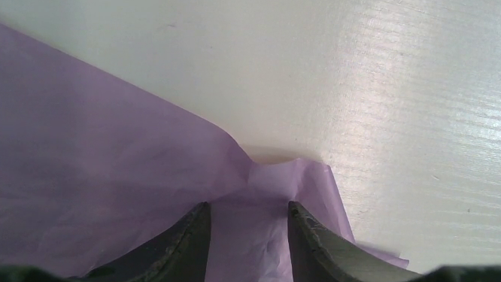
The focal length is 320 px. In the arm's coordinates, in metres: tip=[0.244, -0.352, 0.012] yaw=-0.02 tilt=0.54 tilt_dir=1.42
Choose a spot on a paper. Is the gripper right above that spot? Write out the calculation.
Paper: at (74, 162)
Going straight down, the gripper lands at: (247, 207)
Offset right in the picture ≈ -0.074 m
Offset up in the picture ≈ 0.025 m
Picture right, in the arm's axes = (cos(yaw), sin(yaw)) = (cos(-0.02), sin(-0.02)) = (1.000, -0.020)
Picture up, in the arm's axes = (-sin(yaw), cos(yaw)) = (0.020, 1.000)
Move = offset right × picture right + offset up × picture up = -0.074 × (1.000, -0.020) + 0.025 × (0.020, 1.000) = (-0.073, 0.026) m
Target = tip + move = (0.244, -0.352) + (-0.073, 0.026) = (0.171, -0.326) m
Length of the move = √((-0.073)² + 0.026²) = 0.077 m
Lined up (within 0.02 m)? 0.077 ≥ 0.02, so no
